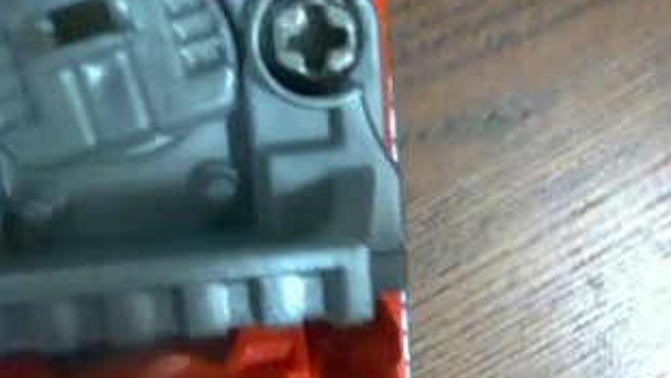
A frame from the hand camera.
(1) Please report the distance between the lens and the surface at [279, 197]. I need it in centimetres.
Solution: about 8.2 centimetres
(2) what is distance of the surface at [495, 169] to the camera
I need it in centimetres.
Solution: about 13.5 centimetres
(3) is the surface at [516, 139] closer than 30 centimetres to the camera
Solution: yes
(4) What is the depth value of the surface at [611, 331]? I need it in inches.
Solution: about 5.8 inches
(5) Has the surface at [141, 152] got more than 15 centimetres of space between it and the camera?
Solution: no
